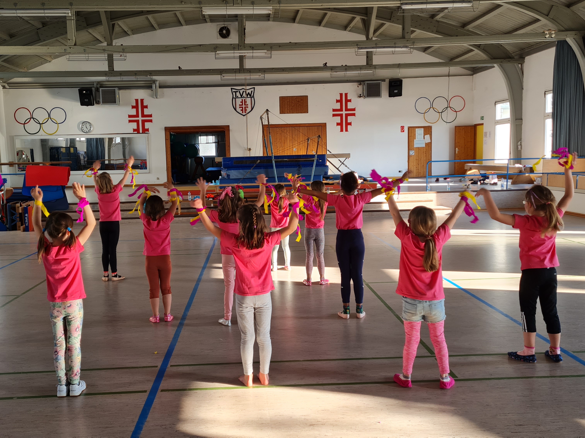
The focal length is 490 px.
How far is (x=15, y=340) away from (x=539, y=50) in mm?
16051

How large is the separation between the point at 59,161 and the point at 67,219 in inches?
487

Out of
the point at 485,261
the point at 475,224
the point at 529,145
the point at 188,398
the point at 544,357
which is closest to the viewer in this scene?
the point at 188,398

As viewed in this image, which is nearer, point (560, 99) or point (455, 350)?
point (455, 350)

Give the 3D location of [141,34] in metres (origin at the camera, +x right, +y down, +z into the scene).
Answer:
(-5.38, -6.57, 17.24)

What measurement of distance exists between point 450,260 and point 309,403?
4.82m

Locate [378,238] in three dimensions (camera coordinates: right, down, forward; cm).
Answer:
(155, 36, 921)

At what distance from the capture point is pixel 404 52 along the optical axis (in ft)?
40.9

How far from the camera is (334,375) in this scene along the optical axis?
3.35 metres

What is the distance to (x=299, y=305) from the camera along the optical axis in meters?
4.99

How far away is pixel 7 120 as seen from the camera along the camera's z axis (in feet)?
56.7

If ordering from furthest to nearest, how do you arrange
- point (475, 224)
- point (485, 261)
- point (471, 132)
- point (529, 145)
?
1. point (471, 132)
2. point (529, 145)
3. point (475, 224)
4. point (485, 261)

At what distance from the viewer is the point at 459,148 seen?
1907cm

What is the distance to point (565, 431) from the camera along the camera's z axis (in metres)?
2.68

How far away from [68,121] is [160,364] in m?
16.4

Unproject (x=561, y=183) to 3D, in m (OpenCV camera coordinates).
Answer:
(6.80, -0.91, 13.12)

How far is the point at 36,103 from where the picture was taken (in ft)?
57.0

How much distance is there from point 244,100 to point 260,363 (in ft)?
52.3

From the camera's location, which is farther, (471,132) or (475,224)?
(471,132)

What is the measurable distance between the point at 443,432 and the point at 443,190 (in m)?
12.9

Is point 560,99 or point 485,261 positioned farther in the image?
point 560,99

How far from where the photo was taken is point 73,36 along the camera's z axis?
1031 cm

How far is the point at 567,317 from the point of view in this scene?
458 centimetres
